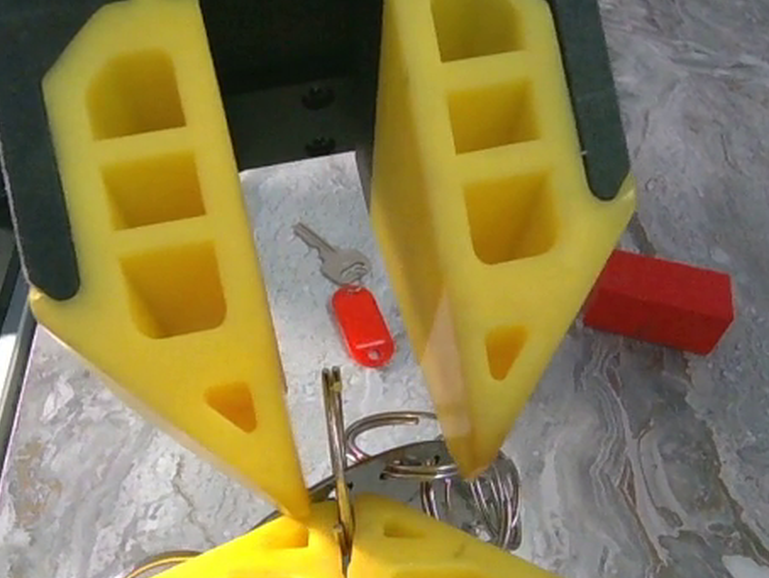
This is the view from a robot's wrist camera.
Is advancing the gripper 16 centimetres too little to take its fingertips up to the red block seen at 652,300? Return a boolean. True
right or left: where does the silver key have to go to get to the red block seen at 652,300? Right
Which lateral direction should the end effector move to get clear of the red tag? Left
